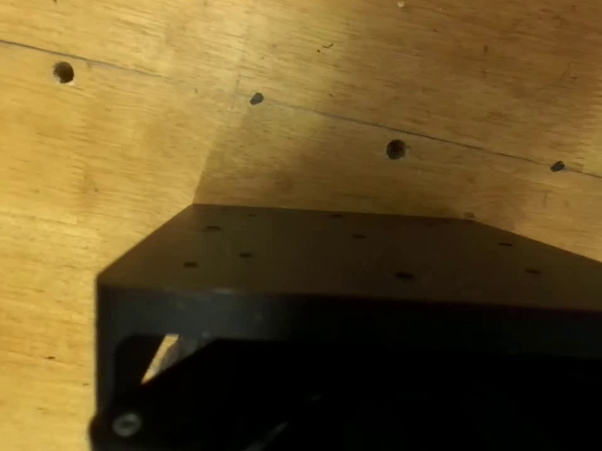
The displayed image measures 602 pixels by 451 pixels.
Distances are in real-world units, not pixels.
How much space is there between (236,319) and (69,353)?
0.586 ft

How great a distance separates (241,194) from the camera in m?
0.221

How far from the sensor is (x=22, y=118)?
8.15 inches

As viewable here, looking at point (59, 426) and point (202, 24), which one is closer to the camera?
point (202, 24)

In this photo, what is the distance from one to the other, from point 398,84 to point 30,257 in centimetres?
19.7

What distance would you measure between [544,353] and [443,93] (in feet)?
0.497

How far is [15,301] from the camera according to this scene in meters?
0.221

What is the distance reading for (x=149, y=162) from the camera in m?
0.215

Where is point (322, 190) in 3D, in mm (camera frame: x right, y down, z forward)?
(10, -17, 224)

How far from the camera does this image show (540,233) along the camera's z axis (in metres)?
0.235

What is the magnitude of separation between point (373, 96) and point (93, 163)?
0.447ft

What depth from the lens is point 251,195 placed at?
0.221 metres

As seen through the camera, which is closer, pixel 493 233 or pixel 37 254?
pixel 493 233

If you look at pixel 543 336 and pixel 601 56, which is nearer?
pixel 543 336

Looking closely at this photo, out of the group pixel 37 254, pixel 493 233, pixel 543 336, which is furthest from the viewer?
pixel 37 254

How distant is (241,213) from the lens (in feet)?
0.639

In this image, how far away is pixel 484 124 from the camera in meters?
0.224

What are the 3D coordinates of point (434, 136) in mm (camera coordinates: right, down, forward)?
(62, -42, 224)

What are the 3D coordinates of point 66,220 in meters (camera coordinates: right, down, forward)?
(-0.114, -0.002, 0.216)

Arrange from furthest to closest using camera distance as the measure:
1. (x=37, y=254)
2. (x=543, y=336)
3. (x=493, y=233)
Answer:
(x=37, y=254), (x=493, y=233), (x=543, y=336)

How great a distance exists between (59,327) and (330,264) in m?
0.172

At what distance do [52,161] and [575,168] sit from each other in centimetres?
24.9

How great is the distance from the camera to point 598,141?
230 mm
